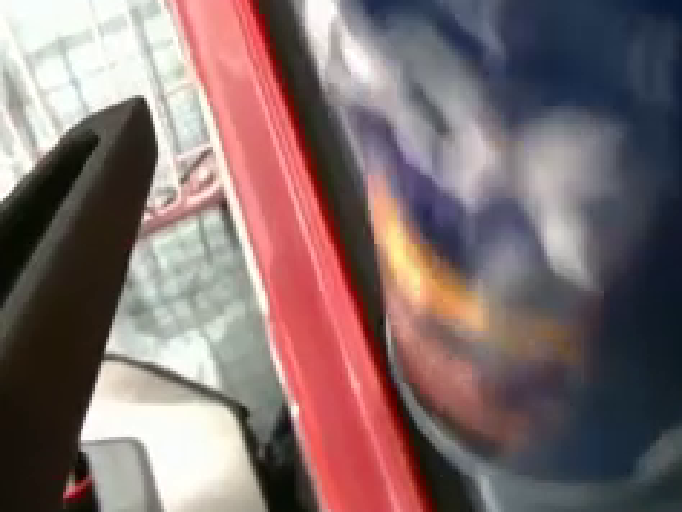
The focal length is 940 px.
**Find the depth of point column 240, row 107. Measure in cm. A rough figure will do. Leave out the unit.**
23

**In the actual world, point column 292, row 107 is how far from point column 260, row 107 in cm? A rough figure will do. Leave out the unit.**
1

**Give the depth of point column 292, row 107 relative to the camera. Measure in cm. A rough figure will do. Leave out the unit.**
22

